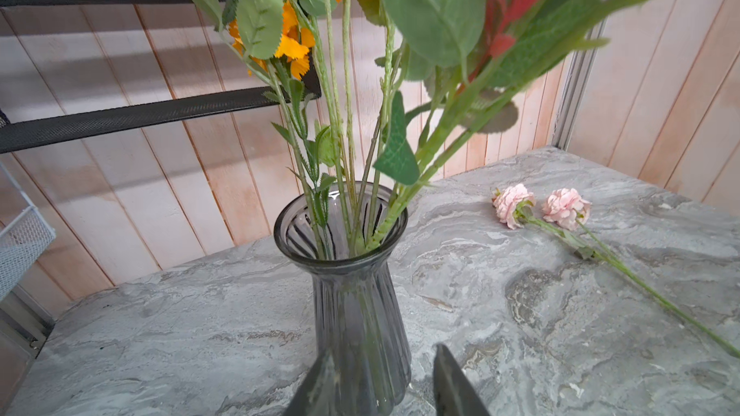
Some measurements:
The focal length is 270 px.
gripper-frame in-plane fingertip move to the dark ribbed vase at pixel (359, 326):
19 millimeters to the left, then 93 millimeters down
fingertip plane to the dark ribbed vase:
91 millimeters
